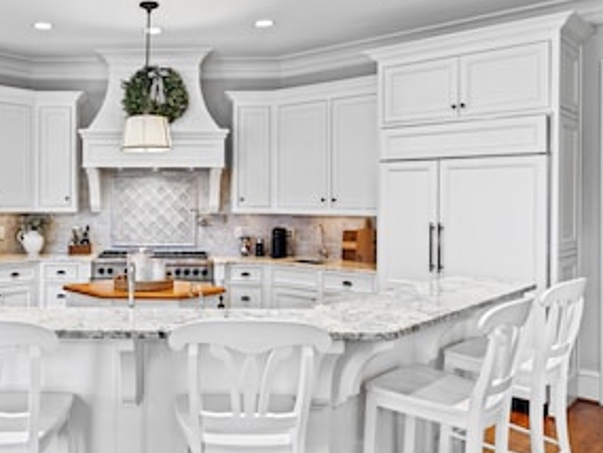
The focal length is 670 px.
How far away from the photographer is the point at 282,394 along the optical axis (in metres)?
2.53

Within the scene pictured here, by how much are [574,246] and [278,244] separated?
2370 mm

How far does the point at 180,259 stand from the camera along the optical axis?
5.76 metres

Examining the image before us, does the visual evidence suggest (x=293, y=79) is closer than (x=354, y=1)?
No

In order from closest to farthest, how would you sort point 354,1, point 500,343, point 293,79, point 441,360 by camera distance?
1. point 500,343
2. point 441,360
3. point 354,1
4. point 293,79

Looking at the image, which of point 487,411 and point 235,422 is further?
point 487,411

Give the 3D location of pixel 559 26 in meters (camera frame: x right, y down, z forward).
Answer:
(1.56, -1.27, 4.63)

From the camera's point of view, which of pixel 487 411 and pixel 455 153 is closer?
pixel 487 411

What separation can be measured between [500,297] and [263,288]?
2.79m

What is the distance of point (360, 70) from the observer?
6.18 metres

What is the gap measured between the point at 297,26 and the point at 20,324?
407 centimetres

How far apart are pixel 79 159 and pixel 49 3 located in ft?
6.13

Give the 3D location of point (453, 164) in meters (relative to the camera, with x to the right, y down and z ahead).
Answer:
(1.01, -0.44, 5.02)

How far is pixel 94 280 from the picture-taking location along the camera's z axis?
5.61m

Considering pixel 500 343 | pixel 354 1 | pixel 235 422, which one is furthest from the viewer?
pixel 354 1

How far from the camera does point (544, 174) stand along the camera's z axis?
186 inches

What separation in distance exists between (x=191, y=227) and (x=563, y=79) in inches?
131

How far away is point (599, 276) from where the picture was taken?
518 centimetres

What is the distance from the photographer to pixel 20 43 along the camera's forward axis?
17.8 ft

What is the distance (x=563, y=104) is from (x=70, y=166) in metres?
3.93

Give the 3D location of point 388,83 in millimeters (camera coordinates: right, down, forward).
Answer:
(610, -1082, 5281)

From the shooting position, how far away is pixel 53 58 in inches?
236

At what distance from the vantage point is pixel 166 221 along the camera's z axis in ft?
20.9
